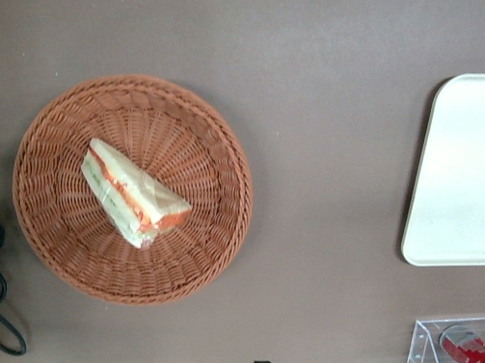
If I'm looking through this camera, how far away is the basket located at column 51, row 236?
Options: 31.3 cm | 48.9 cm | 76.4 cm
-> 48.9 cm
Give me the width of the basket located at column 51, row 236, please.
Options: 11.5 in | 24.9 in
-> 11.5 in
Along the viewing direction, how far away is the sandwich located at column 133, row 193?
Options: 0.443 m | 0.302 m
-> 0.443 m
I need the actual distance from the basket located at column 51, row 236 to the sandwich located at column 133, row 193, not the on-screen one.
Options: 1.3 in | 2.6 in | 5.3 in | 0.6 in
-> 5.3 in
